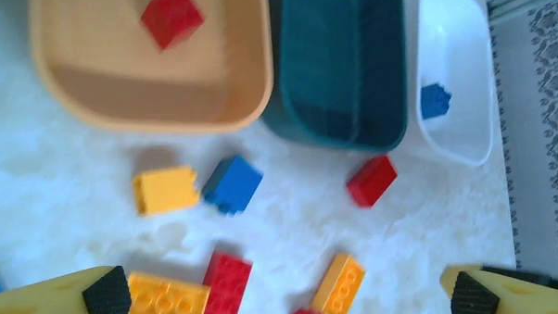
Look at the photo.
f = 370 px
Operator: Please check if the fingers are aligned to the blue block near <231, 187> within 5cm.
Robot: no
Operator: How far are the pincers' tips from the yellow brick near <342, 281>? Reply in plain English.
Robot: The distance separating the yellow brick near <342, 281> from the fingertips is 29.8cm.
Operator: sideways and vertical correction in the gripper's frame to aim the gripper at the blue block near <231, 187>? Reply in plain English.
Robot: To center the blue block near <231, 187> on the tool axis, the gripper moves 4.9cm to the left and 8.6cm down.
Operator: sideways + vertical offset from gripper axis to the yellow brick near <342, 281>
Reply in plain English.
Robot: The alignment correction needed for the yellow brick near <342, 281> in the end effector's frame is 5.3cm to the right and 20.7cm down.
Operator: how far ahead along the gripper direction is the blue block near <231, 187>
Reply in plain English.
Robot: The gripper's remaining advance to be level with the blue block near <231, 187> is 19.0cm.
